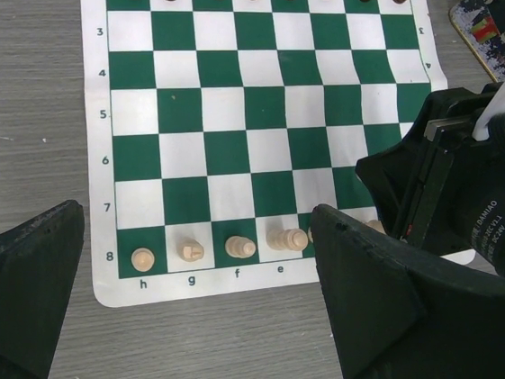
### Operator question: is the small cream wooden pawn at (240, 248) to the gripper's left in this view? Answer yes or no.
no

### For the next grasp on the board at (248, 93), shift left or shift right? Answer in a sentence.
To bring the tool in line with the board at (248, 93), nudge it right.

### Given the gripper's current pointing direction, how far ahead of the fingertips is the board at (248, 93)? No need to be exact. Answer in a sentence.
Measured along the approach axis, the fingertips are short of the board at (248, 93) by 0.18m.

